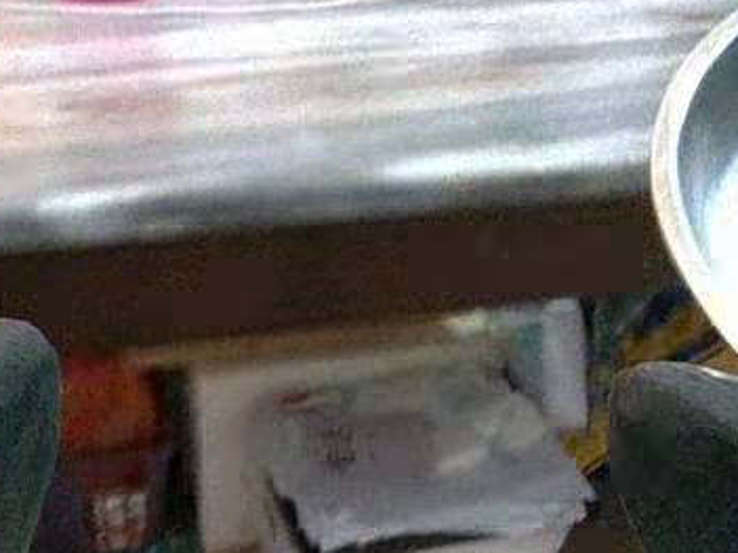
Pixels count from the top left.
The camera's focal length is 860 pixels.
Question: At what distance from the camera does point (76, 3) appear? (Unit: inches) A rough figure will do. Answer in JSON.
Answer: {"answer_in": 24}

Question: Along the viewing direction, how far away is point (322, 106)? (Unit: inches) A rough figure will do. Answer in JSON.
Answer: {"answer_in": 17}

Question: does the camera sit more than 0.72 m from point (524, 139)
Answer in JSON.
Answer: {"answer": false}

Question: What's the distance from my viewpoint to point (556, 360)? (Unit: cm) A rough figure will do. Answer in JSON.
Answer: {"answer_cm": 98}

